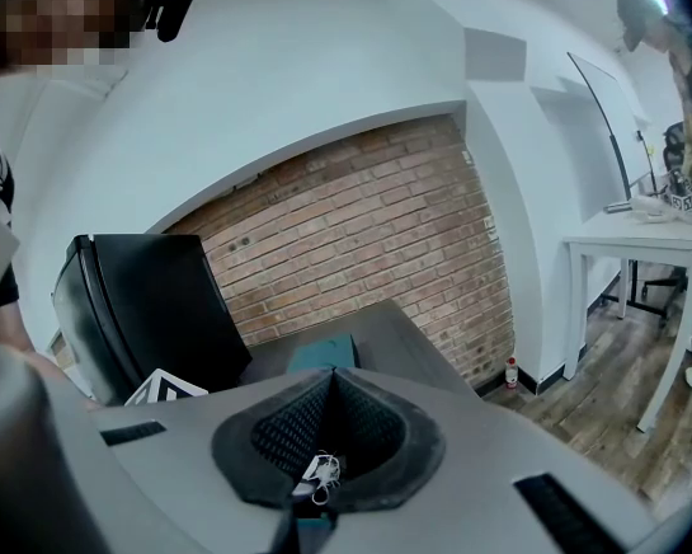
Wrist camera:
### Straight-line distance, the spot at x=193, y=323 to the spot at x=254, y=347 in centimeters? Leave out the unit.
40.5

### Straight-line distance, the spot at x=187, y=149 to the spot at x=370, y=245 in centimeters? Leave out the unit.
86.5

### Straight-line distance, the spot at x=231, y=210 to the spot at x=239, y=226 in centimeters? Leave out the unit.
8.4

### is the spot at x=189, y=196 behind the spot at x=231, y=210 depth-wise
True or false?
False.

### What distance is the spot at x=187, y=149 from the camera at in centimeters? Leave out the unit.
54.7

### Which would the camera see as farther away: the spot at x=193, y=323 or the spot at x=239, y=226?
spot at x=239, y=226

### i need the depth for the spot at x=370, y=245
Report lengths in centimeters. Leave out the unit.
75.7

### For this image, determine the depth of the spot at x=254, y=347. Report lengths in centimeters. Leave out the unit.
77.3

